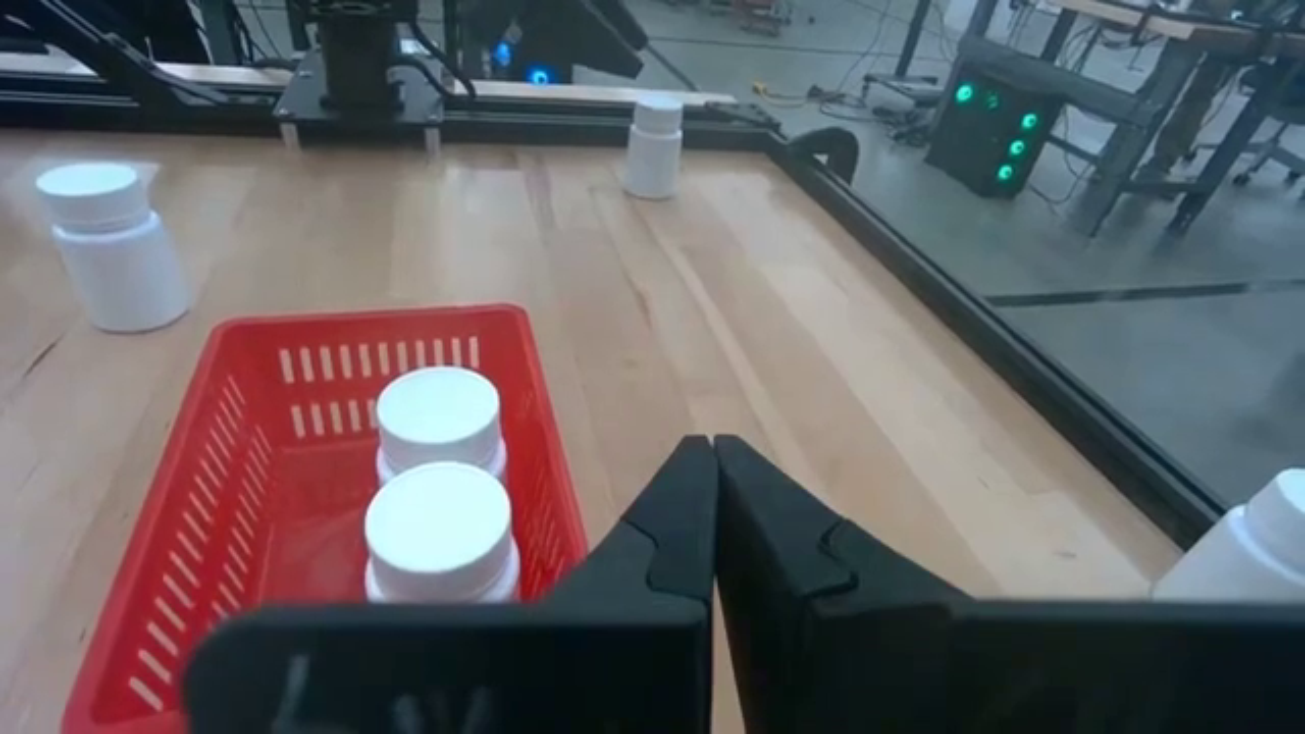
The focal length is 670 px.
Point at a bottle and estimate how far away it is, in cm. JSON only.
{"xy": [107, 225], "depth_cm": 28.4}
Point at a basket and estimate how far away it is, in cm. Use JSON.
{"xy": [247, 537], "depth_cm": 22.0}
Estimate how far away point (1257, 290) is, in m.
2.69
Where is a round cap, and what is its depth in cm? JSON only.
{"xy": [437, 527], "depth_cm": 16.1}
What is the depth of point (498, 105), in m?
0.59
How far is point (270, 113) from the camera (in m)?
0.51
